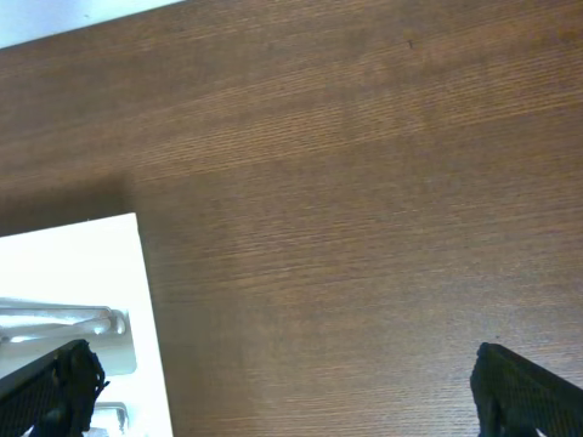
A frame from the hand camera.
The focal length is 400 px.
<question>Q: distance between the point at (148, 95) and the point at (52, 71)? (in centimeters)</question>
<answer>9.7</answer>
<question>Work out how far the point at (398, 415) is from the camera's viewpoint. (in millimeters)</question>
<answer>294</answer>
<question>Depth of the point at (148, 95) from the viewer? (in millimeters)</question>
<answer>329</answer>
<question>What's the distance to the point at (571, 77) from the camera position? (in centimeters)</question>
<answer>28.0</answer>
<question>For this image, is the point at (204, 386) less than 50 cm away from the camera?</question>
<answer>Yep</answer>
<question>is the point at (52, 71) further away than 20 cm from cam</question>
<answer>Yep</answer>
